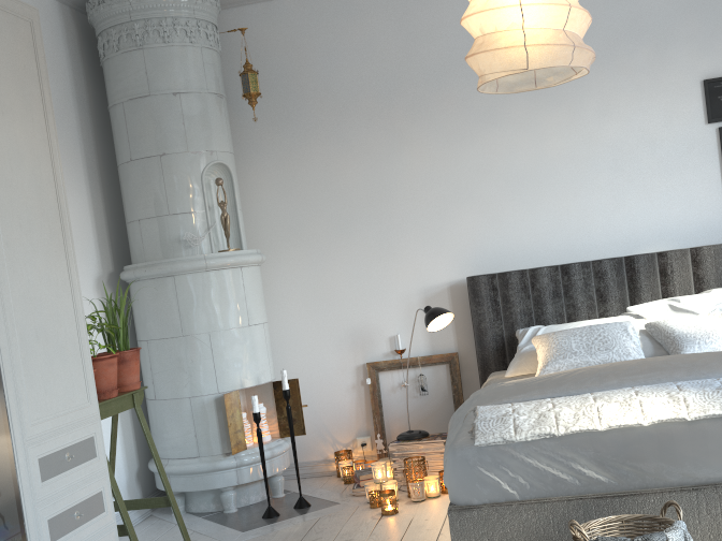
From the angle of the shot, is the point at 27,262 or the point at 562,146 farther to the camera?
the point at 562,146

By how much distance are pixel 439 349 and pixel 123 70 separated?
2259 mm

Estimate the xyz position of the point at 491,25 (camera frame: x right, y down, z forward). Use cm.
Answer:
(33, -62, 242)

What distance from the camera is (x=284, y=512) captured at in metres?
4.74

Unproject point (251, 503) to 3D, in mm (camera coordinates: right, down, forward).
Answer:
(-578, 1239, 5008)

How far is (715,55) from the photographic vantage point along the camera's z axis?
5.06 metres

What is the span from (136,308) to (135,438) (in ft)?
2.43

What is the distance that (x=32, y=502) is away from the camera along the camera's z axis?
2.82 metres

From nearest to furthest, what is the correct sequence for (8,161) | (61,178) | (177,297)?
1. (8,161)
2. (61,178)
3. (177,297)

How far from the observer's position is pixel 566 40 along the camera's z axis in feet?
7.82

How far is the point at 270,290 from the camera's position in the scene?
5.57 m

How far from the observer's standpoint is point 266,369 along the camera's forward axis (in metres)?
5.09

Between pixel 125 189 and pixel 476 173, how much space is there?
1900 millimetres

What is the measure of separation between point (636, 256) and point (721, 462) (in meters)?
2.17

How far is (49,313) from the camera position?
309 centimetres

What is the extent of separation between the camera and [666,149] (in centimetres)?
512

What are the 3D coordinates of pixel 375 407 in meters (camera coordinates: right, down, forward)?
(0.08, 0.78, 5.41)

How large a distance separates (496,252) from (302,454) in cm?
164

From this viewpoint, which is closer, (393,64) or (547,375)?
(547,375)

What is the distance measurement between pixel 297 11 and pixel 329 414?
232 centimetres

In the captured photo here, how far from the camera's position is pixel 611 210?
5.18 metres

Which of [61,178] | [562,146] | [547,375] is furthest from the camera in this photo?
[562,146]

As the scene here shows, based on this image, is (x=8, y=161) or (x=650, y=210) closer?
(x=8, y=161)
